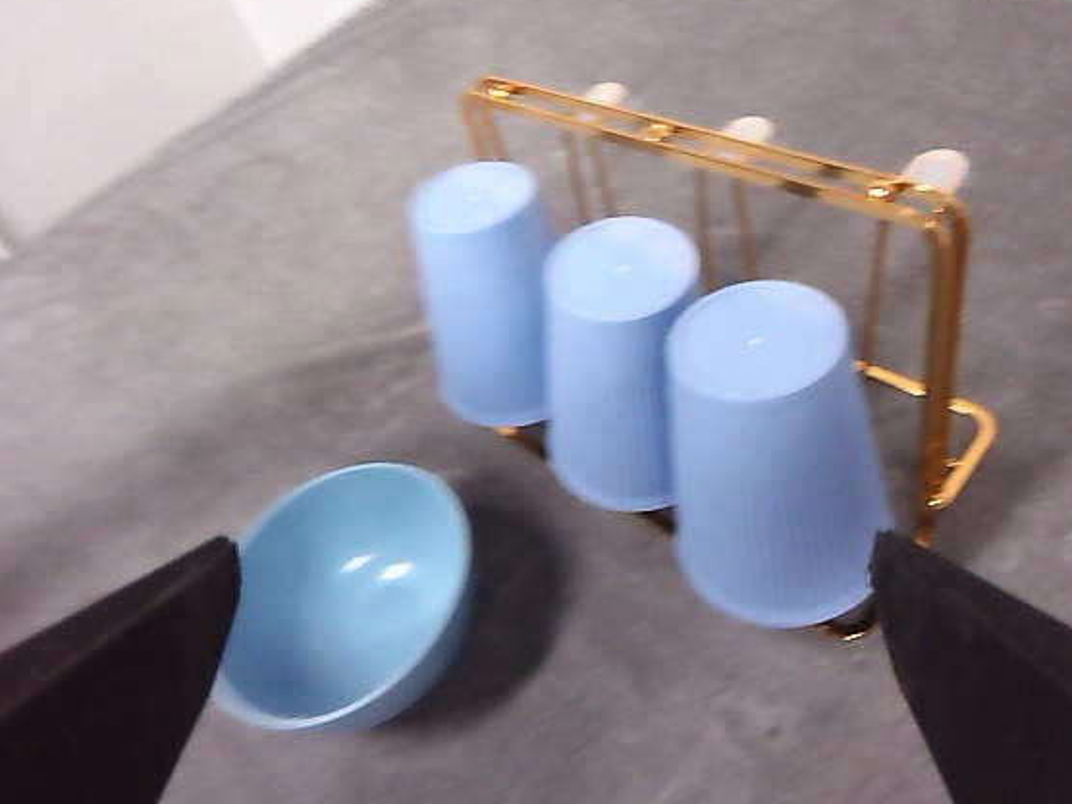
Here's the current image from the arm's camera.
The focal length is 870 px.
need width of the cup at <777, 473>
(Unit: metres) The physical width of the cup at <777, 473> comes out to 0.067 metres.
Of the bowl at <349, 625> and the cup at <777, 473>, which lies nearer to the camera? Between the bowl at <349, 625> and the cup at <777, 473>, the one more in the foreground is the cup.
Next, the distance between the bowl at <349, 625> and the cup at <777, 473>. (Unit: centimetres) Straight-line distance, the bowl at <349, 625> to the cup at <777, 473>: 23.1 centimetres.
